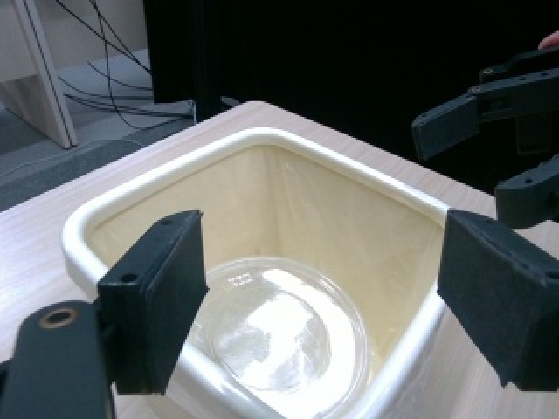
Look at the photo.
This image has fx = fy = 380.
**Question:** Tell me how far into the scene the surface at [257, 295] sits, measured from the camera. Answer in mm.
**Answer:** 238 mm

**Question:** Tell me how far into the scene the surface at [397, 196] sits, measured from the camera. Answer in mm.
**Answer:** 225 mm

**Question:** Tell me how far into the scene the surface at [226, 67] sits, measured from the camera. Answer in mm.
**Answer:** 1587 mm

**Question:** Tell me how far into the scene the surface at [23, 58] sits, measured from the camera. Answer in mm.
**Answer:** 1409 mm

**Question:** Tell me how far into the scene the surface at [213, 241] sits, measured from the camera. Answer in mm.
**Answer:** 267 mm

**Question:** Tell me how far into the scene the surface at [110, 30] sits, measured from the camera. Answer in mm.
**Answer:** 1559 mm

